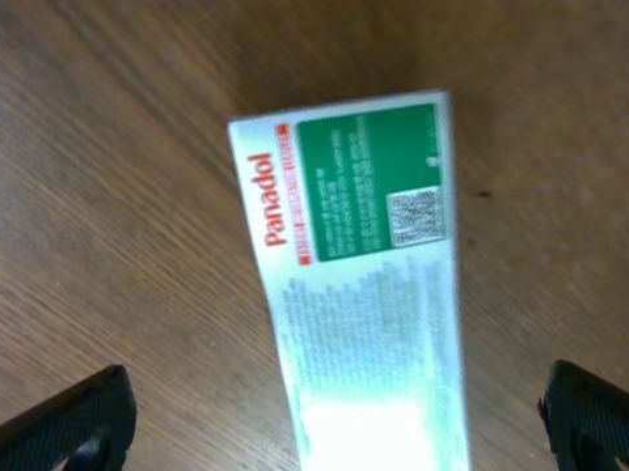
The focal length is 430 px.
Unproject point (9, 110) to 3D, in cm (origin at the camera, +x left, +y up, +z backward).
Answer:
(7.9, 3.2, -11.5)

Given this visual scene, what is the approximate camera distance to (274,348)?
139 millimetres

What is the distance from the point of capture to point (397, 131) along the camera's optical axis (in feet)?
0.321

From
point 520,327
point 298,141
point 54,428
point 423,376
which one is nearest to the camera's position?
point 54,428

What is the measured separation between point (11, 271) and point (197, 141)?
2.52 inches

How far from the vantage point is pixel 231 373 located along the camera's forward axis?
0.140 metres

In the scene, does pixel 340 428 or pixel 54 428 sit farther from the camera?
pixel 340 428

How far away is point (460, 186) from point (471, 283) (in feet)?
0.111

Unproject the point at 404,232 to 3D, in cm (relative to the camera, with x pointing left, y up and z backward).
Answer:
(-2.2, 0.1, -10.4)

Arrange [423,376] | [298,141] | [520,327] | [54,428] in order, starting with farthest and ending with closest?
[520,327], [423,376], [298,141], [54,428]

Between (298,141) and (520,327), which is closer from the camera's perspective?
(298,141)

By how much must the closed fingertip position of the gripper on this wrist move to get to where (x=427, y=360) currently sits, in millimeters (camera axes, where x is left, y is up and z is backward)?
(-26, -1, -21)

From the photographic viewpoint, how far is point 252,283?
0.437ft

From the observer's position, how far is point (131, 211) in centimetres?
12.4

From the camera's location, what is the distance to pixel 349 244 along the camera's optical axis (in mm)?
104

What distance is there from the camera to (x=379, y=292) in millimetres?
108

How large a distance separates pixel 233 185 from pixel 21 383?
3.49 inches

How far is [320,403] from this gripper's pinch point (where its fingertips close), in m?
0.026

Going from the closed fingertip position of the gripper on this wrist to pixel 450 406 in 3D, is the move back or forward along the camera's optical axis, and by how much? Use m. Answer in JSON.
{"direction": "forward", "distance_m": 0.027}

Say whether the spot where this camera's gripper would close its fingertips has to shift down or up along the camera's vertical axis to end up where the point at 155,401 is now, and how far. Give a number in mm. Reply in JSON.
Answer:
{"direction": "down", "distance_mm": 19}

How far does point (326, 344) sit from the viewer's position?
112 millimetres

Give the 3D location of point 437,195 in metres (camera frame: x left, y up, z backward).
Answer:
(-0.030, 0.010, -0.103)

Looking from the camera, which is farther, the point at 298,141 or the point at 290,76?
the point at 290,76

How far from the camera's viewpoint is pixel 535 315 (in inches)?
5.79

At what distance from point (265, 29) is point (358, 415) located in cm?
10.9

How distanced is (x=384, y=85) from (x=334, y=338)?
7.3 centimetres

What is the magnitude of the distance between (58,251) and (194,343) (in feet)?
0.154
